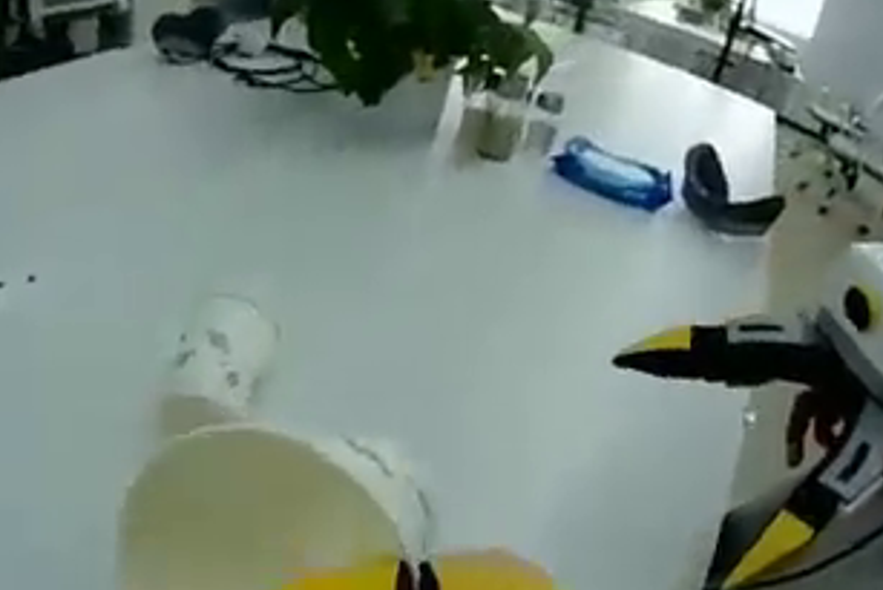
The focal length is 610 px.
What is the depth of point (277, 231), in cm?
61.5
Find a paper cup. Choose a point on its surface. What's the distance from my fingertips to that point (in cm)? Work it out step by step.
Where the fingertips would meet: pixel (399, 505), depth ≈ 12.4 cm
Paper cup: pixel (228, 346), depth ≈ 38.5 cm
Ahead = object depth - fingertip depth = 38.5 - 12.4 = 26.1 cm
Right of the fingertips ≈ -11.7 cm
Down from the fingertips ≈ 0.0 cm
Total distance = √(ahead² + right² + down²) = √(26.1² + (-11.7)² + 0.0²) = 28.6 cm
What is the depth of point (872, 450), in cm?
21.7
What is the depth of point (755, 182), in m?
1.01
